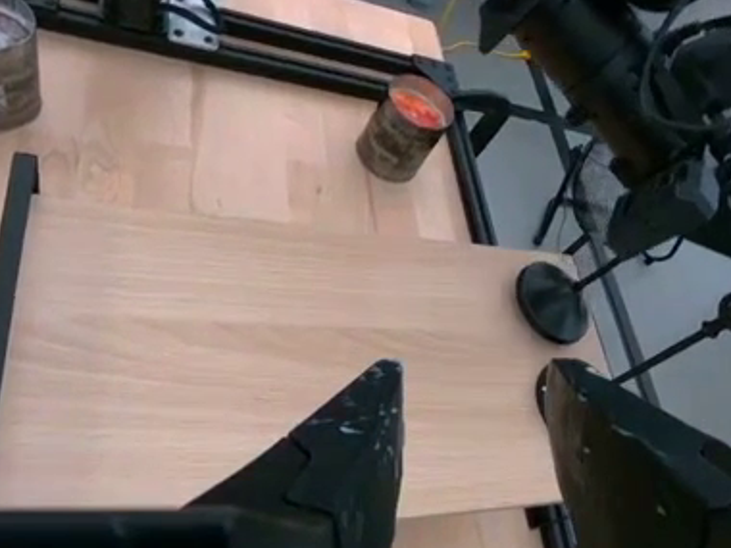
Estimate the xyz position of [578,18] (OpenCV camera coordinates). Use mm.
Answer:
(114, -137, 327)

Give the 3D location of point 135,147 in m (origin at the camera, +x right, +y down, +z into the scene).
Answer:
(-0.210, -0.117, 0.593)

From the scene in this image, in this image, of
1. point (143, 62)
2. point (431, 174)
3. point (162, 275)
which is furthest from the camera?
point (431, 174)

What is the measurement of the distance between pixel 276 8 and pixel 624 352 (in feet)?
5.106

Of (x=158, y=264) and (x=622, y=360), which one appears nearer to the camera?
(x=158, y=264)

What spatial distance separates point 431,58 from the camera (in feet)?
2.626

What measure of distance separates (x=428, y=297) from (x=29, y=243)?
0.248 meters

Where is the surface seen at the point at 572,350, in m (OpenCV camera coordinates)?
(0.159, 0.059, 0.468)

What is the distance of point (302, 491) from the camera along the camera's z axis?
0.063 metres

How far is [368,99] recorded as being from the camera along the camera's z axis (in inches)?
29.36

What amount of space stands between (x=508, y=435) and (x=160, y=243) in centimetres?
25.4

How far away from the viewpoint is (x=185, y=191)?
589 mm

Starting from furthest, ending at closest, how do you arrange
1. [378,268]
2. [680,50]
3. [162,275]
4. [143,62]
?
[143,62] > [378,268] > [162,275] > [680,50]

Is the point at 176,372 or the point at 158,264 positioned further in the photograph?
the point at 158,264

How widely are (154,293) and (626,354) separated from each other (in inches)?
70.40

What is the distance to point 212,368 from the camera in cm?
36.0

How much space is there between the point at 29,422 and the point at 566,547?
433mm

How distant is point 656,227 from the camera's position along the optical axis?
308mm

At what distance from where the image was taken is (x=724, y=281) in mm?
2297

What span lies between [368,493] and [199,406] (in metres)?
0.292

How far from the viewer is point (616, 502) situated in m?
0.075

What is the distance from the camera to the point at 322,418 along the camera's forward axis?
0.269ft
